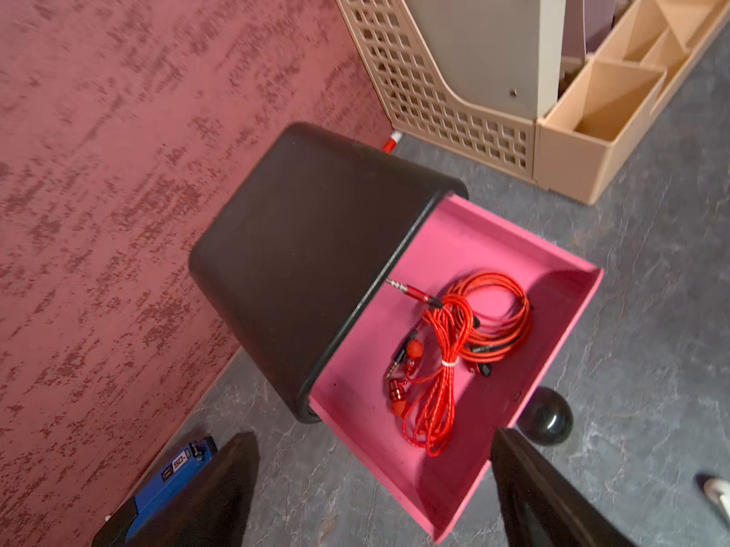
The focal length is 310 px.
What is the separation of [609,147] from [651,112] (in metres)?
0.100

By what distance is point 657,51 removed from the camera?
30.9cm

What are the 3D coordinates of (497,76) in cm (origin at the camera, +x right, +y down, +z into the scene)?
(12.9, -17.9, 29.2)

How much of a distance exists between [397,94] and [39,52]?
0.357 metres

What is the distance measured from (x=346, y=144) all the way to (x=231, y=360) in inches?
15.13

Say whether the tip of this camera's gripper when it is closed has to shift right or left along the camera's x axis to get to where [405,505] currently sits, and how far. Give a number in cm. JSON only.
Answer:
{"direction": "right", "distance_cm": 2.0}

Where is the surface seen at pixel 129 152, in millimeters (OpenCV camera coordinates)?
(-226, -110, 303)

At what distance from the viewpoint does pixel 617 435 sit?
0.839 ft

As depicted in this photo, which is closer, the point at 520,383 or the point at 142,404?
the point at 520,383

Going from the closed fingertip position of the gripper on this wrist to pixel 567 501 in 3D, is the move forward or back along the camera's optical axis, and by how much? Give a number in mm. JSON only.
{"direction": "back", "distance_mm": 32}

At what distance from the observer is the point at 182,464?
0.398 m

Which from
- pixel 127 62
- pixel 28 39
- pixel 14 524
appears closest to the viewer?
pixel 28 39

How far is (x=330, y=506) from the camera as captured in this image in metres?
0.338

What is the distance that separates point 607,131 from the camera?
0.332 m

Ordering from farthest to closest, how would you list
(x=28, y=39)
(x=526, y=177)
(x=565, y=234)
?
1. (x=526, y=177)
2. (x=565, y=234)
3. (x=28, y=39)

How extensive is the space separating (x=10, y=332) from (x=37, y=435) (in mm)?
141

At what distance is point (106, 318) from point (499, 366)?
0.414 meters

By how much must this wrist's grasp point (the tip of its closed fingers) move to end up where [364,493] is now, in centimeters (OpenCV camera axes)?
(-0.4, 16.9, 23.3)

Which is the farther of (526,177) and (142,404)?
(142,404)

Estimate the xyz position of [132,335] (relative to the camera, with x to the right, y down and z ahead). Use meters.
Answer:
(-0.284, 0.071, 0.388)

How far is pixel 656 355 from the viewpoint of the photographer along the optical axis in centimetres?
26.3

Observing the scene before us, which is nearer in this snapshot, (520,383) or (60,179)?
(520,383)

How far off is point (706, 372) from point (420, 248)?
25.7 centimetres

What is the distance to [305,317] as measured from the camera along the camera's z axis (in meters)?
0.211

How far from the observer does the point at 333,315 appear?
20.2 centimetres

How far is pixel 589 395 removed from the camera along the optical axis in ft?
0.899

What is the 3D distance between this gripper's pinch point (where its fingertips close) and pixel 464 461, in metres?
0.126
